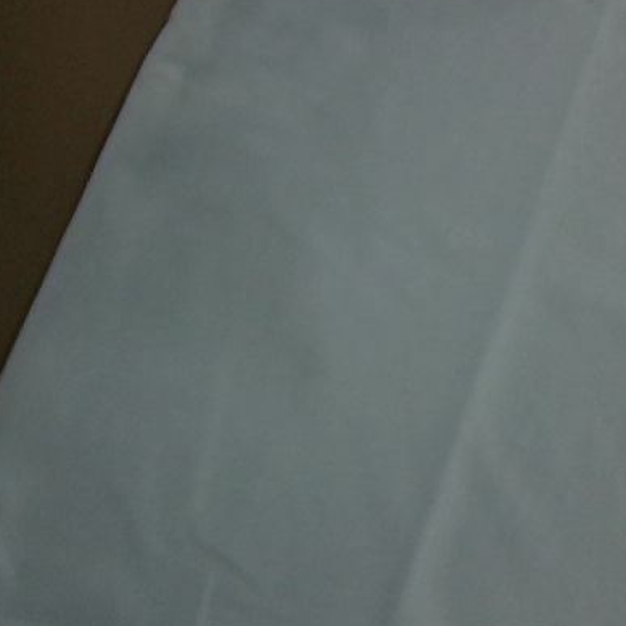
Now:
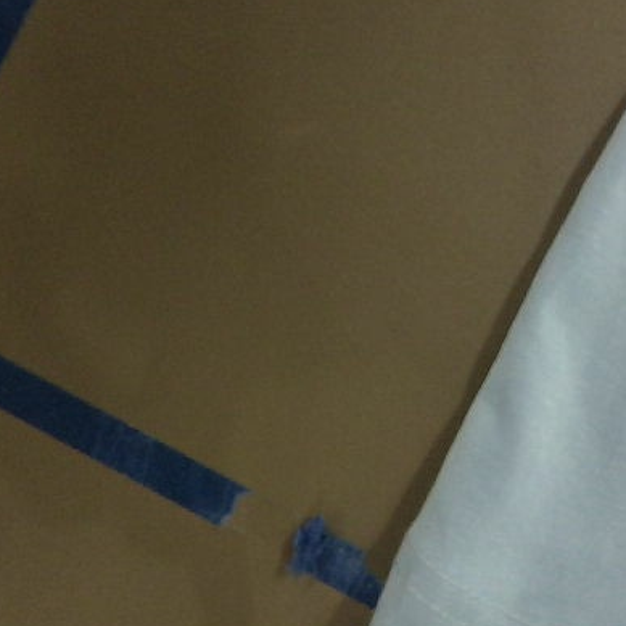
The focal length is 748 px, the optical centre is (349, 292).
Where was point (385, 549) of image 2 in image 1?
out of view
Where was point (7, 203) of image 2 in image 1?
out of view
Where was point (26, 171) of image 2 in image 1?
out of view
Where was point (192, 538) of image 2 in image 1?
out of view
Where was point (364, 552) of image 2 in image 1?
out of view
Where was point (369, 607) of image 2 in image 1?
out of view
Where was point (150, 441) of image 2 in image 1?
out of view
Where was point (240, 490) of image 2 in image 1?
out of view
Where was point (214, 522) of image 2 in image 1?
out of view
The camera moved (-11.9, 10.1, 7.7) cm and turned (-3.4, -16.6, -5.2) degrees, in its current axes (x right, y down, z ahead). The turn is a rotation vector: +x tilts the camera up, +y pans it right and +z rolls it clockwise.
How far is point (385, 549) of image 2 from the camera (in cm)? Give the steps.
Match in image 1: out of view, so can't triangulate
Depth by eye ≈ 16.1 cm
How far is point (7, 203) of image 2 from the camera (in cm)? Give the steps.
Match in image 1: out of view, so can't triangulate
Depth by eye ≈ 15.9 cm
